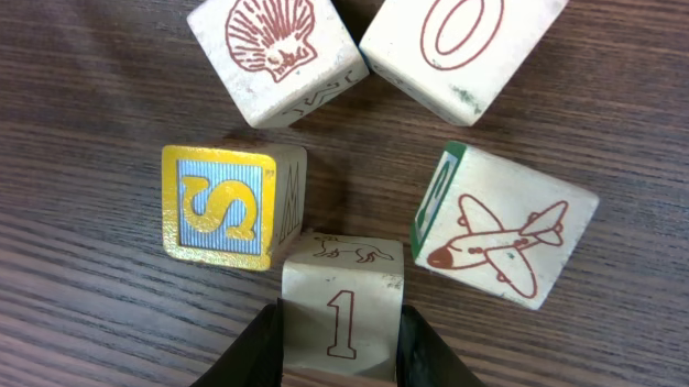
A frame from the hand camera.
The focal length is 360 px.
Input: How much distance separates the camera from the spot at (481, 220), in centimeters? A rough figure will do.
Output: 8
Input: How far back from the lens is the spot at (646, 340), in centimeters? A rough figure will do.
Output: 11
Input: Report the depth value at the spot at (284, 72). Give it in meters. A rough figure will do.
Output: 0.08
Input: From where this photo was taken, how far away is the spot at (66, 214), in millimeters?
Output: 130
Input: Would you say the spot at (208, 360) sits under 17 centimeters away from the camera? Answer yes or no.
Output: Yes
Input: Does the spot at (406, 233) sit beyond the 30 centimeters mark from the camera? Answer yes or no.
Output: No
